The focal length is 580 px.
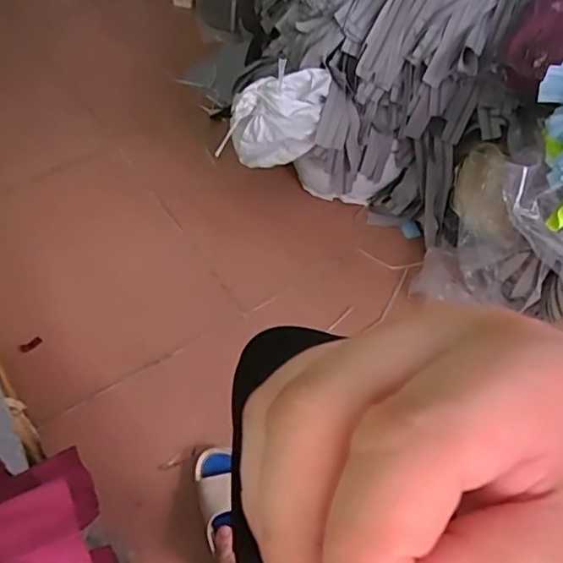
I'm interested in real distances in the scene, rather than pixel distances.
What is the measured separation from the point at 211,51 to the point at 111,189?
491 millimetres

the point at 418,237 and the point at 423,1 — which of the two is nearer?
the point at 423,1

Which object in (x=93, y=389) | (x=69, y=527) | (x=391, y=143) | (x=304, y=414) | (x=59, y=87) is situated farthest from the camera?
(x=59, y=87)

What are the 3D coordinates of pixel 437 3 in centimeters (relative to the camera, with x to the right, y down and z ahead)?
(29.1, -51.9, 108.1)

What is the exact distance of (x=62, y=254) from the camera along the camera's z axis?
1215 millimetres

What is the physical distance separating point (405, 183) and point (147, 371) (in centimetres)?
66.0

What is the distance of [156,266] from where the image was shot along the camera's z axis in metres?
1.211

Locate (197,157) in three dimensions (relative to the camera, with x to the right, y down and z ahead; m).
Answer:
(-0.195, -0.287, 1.344)

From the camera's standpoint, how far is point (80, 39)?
149.4 centimetres

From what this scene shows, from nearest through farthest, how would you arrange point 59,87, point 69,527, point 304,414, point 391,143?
1. point 304,414
2. point 69,527
3. point 391,143
4. point 59,87

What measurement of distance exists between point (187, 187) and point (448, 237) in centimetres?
58.2

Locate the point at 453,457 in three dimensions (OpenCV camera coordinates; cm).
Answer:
(3.3, 3.4, 11.2)

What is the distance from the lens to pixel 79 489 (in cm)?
30.0

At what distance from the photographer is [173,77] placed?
1475 mm

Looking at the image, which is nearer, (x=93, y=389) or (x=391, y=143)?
(x=93, y=389)

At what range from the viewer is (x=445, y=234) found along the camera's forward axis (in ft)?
4.056

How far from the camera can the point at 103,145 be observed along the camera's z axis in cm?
136.2

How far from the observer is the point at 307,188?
4.277ft

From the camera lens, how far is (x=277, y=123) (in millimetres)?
1124

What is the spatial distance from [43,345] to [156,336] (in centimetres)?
20.9

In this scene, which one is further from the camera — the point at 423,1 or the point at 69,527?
the point at 423,1

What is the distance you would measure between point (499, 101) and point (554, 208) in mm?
350

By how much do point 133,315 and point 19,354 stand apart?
21.6cm
